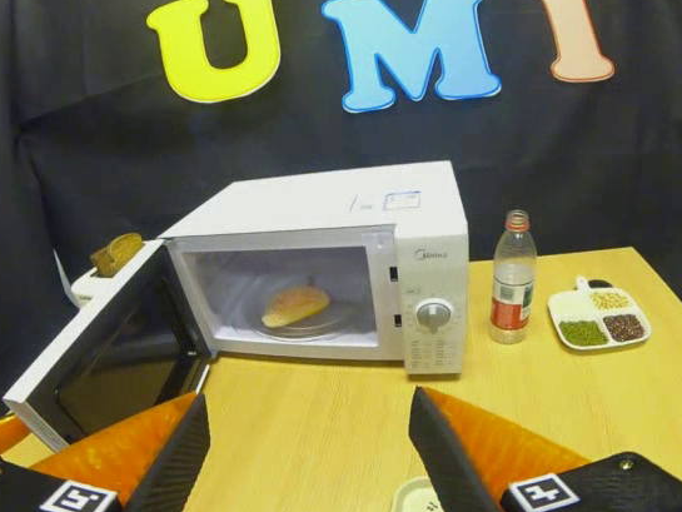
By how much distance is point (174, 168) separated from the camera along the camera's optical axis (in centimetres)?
87.2

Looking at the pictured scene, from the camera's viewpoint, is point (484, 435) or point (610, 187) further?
point (610, 187)

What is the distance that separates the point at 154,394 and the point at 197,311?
0.560 ft

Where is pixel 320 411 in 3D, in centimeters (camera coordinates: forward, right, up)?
(48.8, -2.2, -23.1)

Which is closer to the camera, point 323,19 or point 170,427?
point 170,427

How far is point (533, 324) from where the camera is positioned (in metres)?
0.58

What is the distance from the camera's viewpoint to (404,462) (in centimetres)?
39.5

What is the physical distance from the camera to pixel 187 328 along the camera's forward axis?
0.56 metres

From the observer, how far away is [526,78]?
0.68 m

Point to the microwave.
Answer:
(364,274)

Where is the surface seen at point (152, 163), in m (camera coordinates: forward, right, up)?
(0.873, -0.460, 0.254)

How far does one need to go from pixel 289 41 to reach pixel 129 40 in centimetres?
40.9

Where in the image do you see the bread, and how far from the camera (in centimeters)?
(295, 304), 65.1 centimeters

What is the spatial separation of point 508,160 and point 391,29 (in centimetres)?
39.1

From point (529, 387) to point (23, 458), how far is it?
76.6 centimetres

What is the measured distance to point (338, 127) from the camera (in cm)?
78.8

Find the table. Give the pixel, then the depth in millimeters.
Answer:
[302, 450], 428 millimeters

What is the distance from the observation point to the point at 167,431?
0.368 ft

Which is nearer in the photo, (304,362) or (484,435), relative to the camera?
(484,435)

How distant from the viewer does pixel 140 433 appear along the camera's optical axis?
108mm
